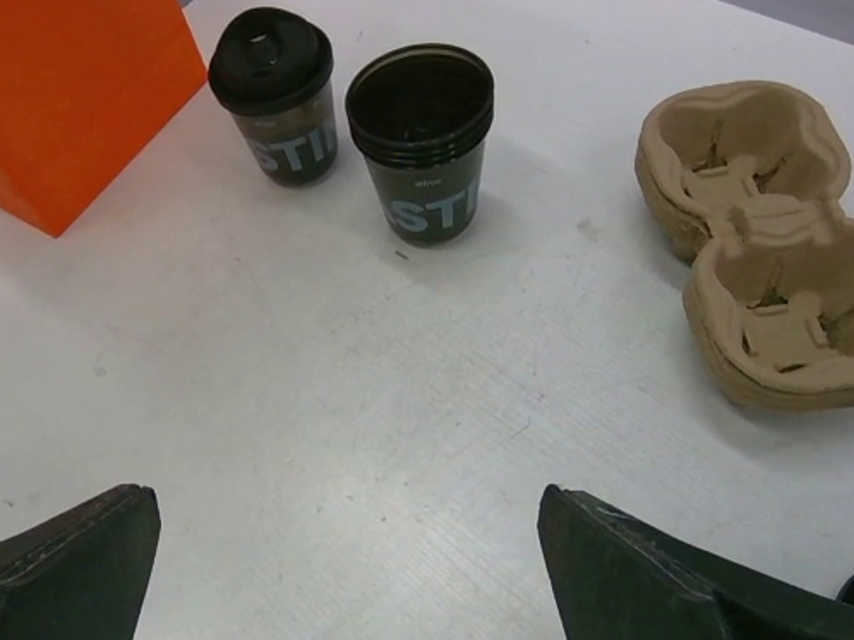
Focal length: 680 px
Input: In a left-right mirrored copy of the photo, which side of the brown moulded-pulp cup carrier is the round black plastic lid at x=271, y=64 on, left or right?
a. left b. right
Output: b
Input: Looking at the front of a transparency of this image, is the round black plastic lid on the right or left of the brown moulded-pulp cup carrier?
a. left b. right
Output: a
